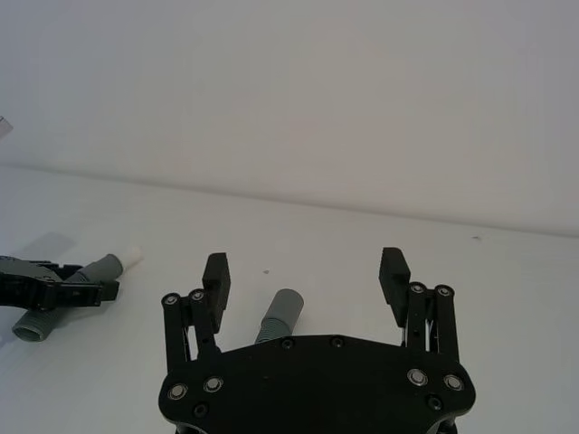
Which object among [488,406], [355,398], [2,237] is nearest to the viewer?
[355,398]

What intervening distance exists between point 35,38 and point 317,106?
380 millimetres

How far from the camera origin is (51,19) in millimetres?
442

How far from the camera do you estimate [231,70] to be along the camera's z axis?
434mm

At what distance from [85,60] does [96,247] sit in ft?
0.819

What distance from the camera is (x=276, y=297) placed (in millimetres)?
314

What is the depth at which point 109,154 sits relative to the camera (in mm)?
542

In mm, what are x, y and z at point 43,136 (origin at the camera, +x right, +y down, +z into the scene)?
(-384, -124, 547)

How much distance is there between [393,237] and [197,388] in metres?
0.394

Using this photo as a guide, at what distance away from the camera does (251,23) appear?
398 mm

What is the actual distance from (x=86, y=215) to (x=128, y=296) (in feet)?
0.609

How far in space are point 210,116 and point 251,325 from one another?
286 millimetres

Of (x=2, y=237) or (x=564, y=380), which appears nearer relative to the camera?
(x=564, y=380)

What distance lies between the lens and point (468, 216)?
47.5 centimetres

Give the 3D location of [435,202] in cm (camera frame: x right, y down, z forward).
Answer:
(19.3, -2.0, 47.4)

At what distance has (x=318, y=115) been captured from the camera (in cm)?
44.1

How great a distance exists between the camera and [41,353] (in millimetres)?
292

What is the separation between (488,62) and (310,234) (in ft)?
0.908

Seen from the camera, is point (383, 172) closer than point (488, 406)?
No

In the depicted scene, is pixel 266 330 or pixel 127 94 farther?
pixel 127 94

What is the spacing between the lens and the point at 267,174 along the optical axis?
1.665 ft

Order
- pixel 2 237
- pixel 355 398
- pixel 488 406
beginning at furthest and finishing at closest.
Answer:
pixel 2 237 → pixel 488 406 → pixel 355 398

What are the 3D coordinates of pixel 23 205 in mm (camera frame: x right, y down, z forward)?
(-369, -16, 485)
